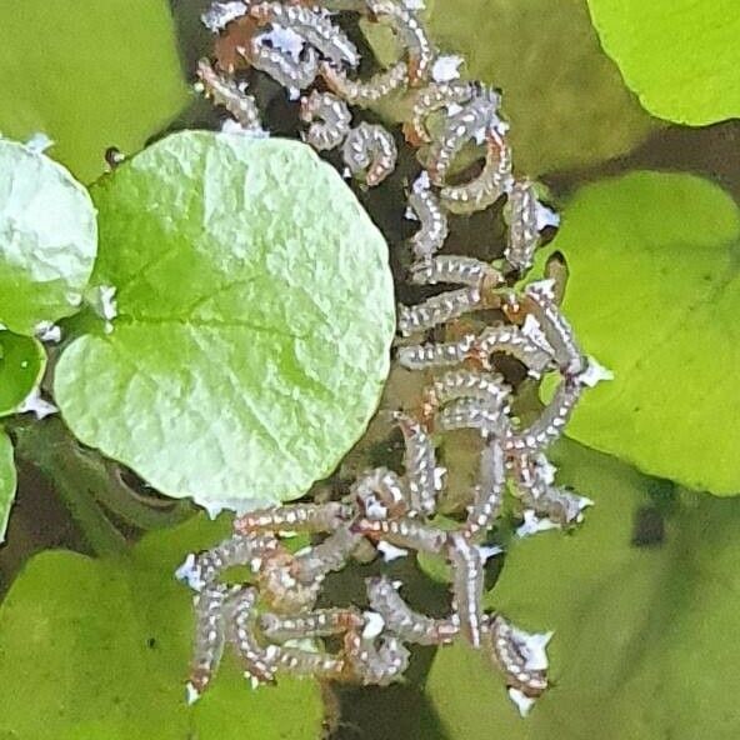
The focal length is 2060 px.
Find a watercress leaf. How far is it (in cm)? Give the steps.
Location: (231, 319)
Opposite edges: (209, 503), (250, 139)
Apparent span = √((250 − 209)² + (503 − 139)²) = 366 px
True span ≈ 1.6 cm
Distance = focal length × true span ÷ apparent span = 2060 × 1.6 ÷ 366 = 9.0 cm
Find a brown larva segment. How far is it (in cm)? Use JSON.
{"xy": [294, 519], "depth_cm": 10.4}
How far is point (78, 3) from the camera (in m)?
0.106
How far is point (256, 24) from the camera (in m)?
0.105
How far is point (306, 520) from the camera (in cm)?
10.4
